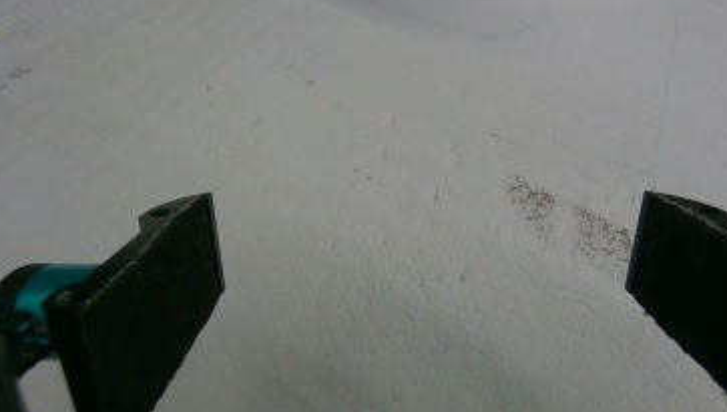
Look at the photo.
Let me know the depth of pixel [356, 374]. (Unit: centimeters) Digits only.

12.7

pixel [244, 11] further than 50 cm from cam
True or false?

False

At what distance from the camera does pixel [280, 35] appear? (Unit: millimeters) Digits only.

216

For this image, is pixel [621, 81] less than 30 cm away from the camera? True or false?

True

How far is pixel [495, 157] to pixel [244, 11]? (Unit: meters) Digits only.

0.152

